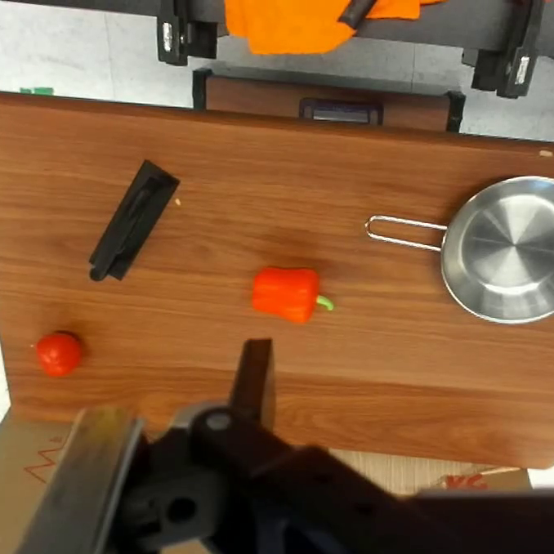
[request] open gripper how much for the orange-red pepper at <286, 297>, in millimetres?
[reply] Around 63 millimetres across.
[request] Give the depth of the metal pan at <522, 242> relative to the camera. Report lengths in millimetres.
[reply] I'd estimate 528 millimetres.
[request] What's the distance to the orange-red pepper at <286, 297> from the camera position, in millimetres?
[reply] I'd say 528 millimetres.
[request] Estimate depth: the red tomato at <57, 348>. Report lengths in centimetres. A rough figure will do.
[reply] I'd estimate 58 centimetres.
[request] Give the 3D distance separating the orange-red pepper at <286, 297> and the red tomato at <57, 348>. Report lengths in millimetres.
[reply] Just about 235 millimetres.
